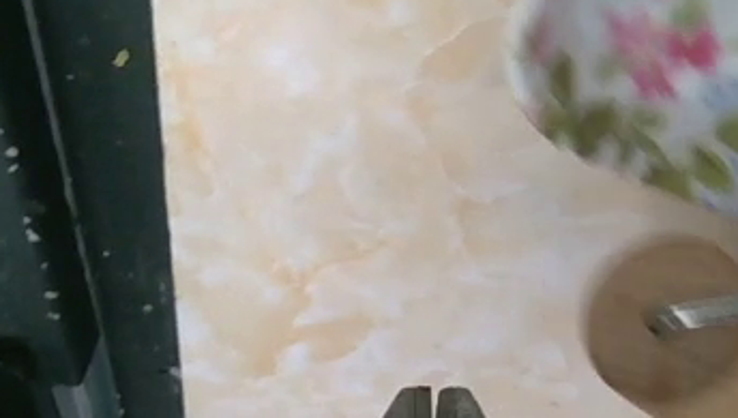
(1) What's the camera-distance offset of the spot at [151, 168] beyond the spot at [736, 224]?
Solution: About 1.5 in.
(2) What's the camera-distance offset of the spot at [211, 37] beyond the spot at [730, 41]?
Solution: About 1.2 in.
(3) What's the camera-distance offset of the spot at [198, 414] beyond the spot at [608, 211]?
Solution: About 4.1 in.
(4) How far is the spot at [211, 37] located from the spot at [151, 168]?
Solution: About 2.1 in.
